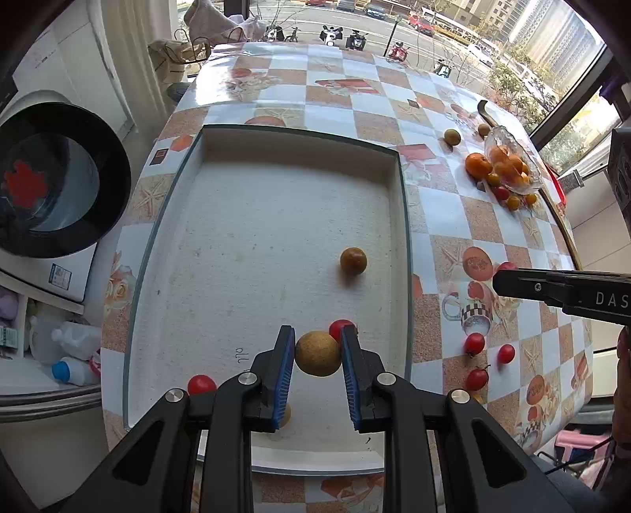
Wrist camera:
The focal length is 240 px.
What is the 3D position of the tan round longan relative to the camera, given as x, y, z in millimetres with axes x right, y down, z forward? (0, 41, 114)
